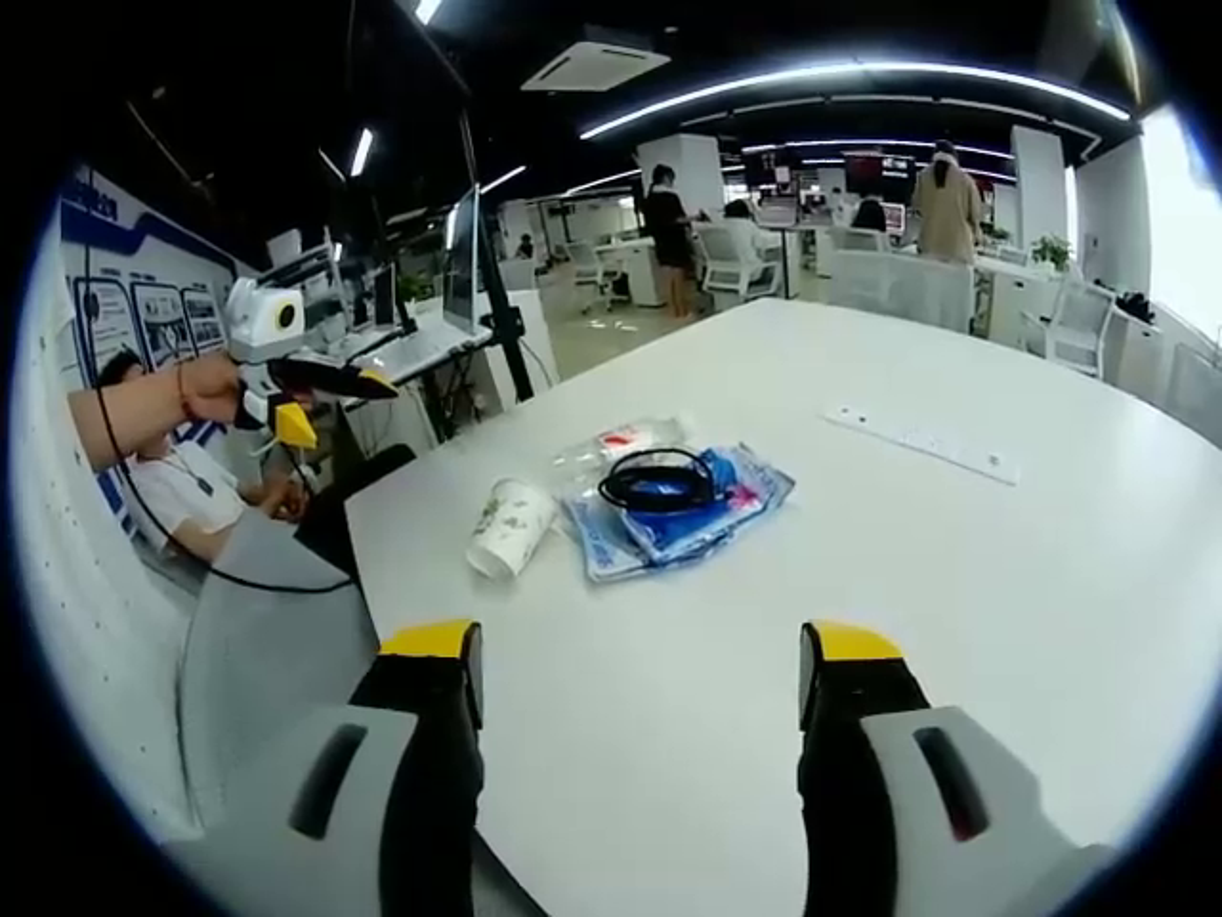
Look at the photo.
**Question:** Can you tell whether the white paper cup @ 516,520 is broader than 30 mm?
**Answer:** Yep.

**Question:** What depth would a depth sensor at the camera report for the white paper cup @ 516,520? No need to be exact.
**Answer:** 352 mm.

